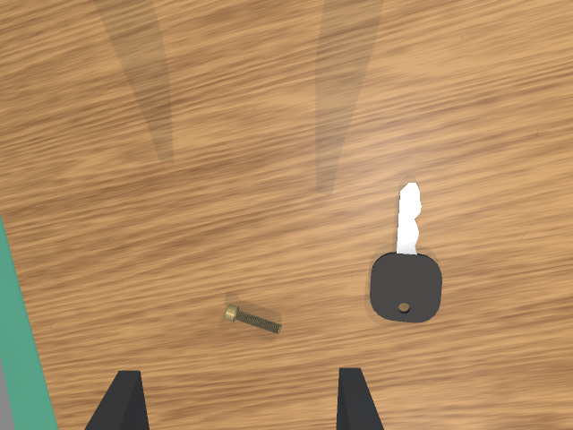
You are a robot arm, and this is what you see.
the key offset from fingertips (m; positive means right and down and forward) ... [+0.054, -0.004, +0.057]
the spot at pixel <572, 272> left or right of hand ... right
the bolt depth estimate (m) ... 0.183
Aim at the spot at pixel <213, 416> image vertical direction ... down
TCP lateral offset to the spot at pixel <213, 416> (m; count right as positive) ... -0.017
